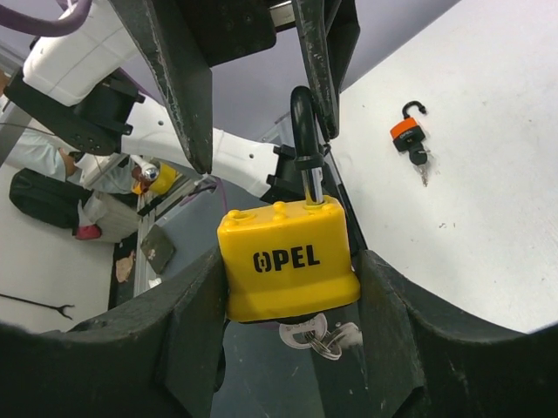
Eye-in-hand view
> In this picture, how far from the camera is point <30, 214>? Roughly is fine.
Looks like 240 cm.
> what's the gap in depth from point <89, 145> to point <360, 174>
Roughly is fine.
Depth difference is 15 cm.
> Please tell me the depth of point <240, 81> as seen from the camera. Roughly is fine.
Around 75 cm.
> Which is the far one, point <66, 155> or point <289, 189>?
The farther one is point <66, 155>.
> What's the camera's distance to point <169, 145>? Roughly is fine.
The depth is 48 cm.
